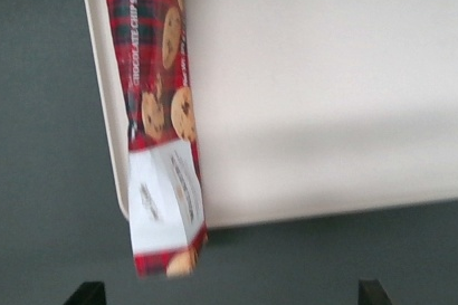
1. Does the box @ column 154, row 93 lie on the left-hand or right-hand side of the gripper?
Left
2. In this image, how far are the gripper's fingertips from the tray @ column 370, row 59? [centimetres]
26.2 cm
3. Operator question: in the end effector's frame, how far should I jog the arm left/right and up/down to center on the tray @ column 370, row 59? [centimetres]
Right: 10.6 cm, up: 8.8 cm
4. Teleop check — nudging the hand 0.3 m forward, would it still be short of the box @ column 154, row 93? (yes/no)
No
